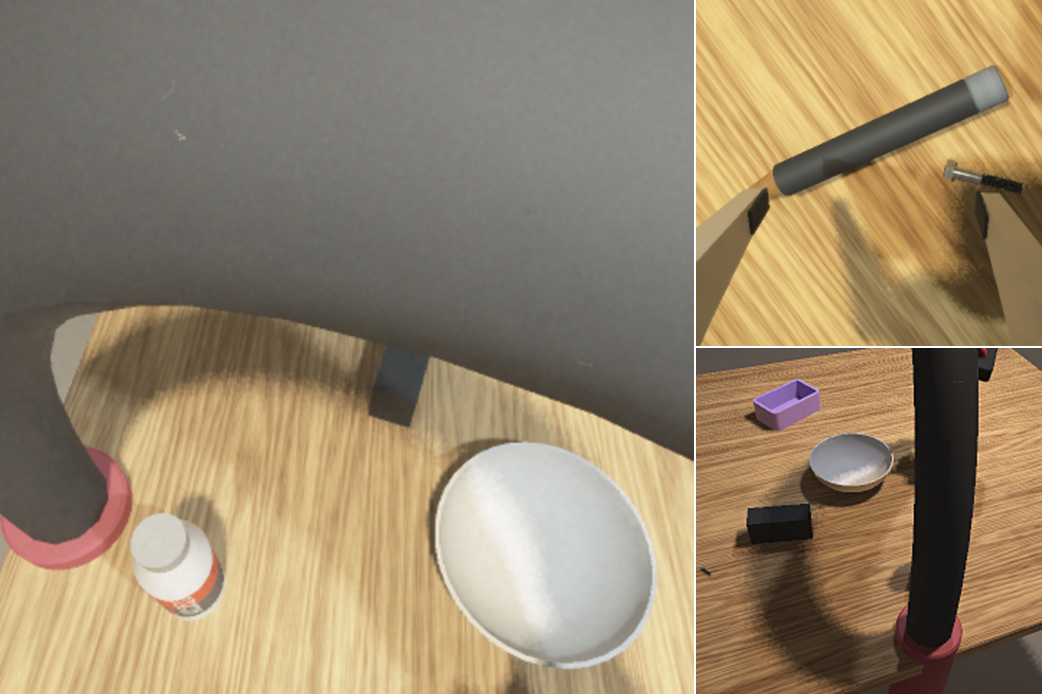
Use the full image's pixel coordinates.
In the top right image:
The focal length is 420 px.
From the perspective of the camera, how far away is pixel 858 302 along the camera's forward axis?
230mm

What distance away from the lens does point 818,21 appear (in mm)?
206

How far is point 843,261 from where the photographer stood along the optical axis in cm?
22.7

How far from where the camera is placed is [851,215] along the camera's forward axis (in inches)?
8.71

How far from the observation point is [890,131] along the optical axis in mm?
190

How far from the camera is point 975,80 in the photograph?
17.9cm
